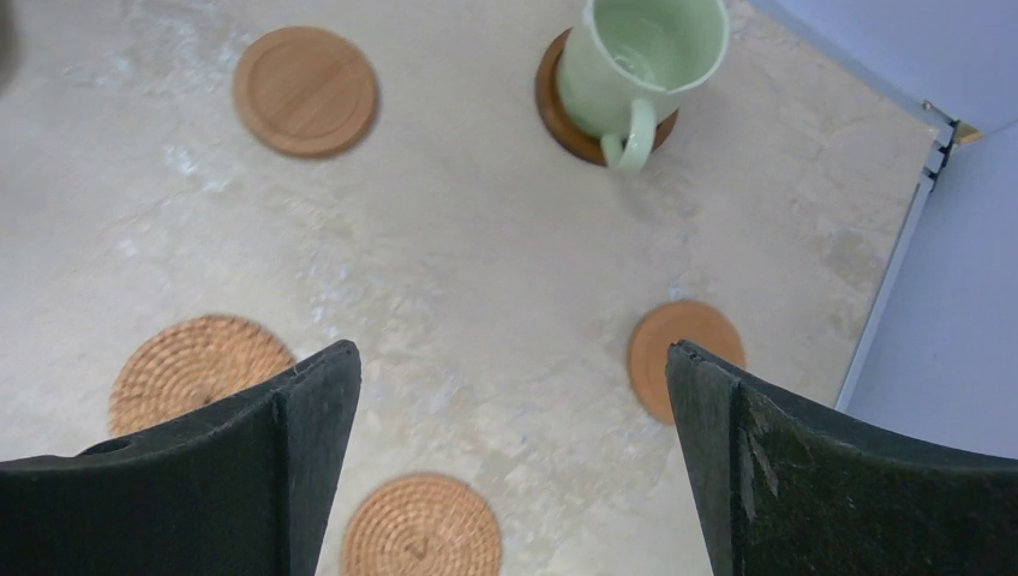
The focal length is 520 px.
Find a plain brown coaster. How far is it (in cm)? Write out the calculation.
Pixel: (305, 89)
Endpoints: (233, 91), (377, 91)
Span in pixels = 377 - 233 = 144 px
True span ≈ 9.1 cm
Distance = focal length * true span / span in pixels = 520 * 9.1 / 144 = 32.9 cm
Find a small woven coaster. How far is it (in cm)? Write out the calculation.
Pixel: (421, 528)
Endpoints: (348, 525), (497, 525)
Span in pixels = 497 - 348 = 149 px
True span ≈ 9.3 cm
Distance = focal length * true span / span in pixels = 520 * 9.3 / 149 = 32.5 cm
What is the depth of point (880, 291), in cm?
41.9
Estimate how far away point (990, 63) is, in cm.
41.2
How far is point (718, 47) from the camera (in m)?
0.309
